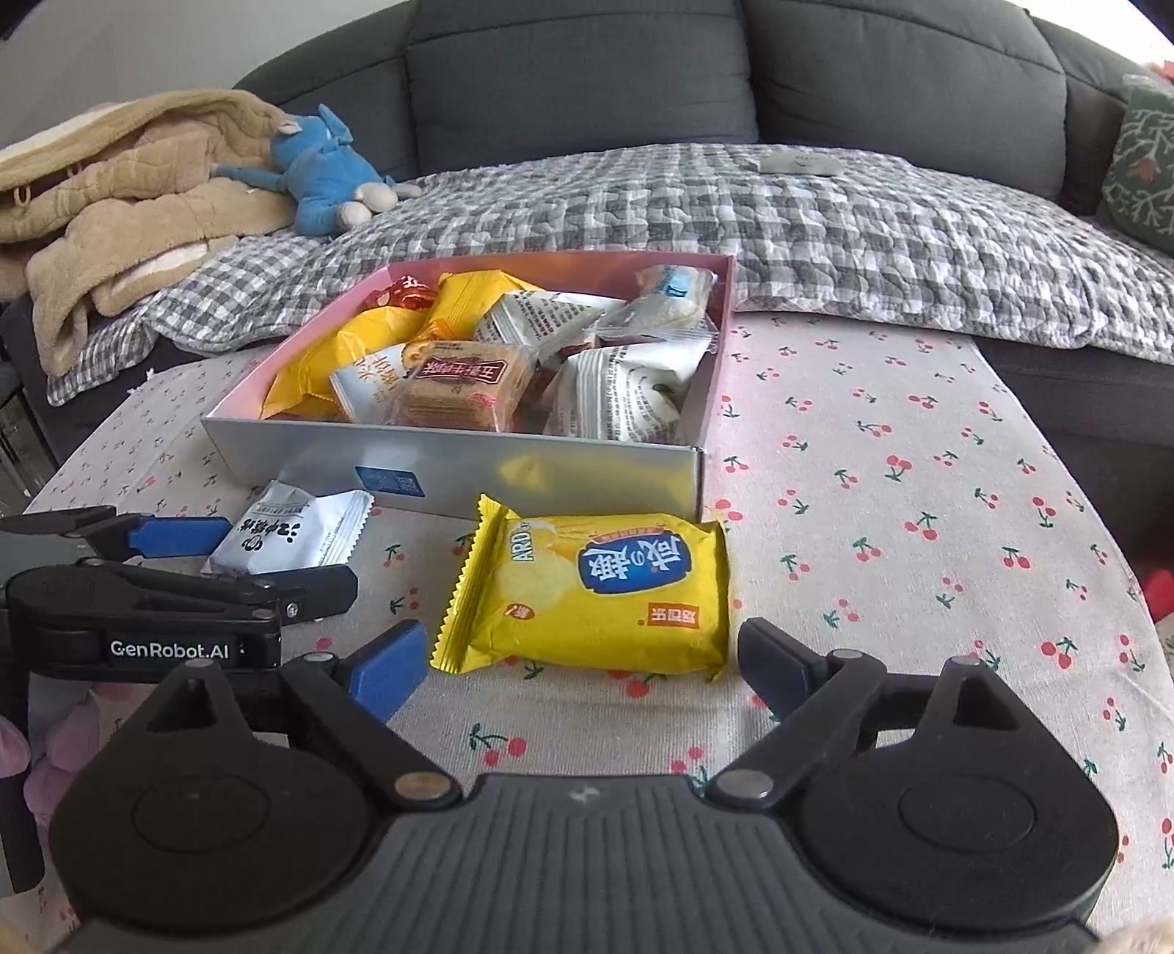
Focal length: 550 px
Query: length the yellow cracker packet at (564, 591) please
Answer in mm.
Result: 83
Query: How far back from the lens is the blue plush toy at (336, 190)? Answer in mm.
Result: 634
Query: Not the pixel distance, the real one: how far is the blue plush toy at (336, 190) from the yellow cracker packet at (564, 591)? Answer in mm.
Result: 752
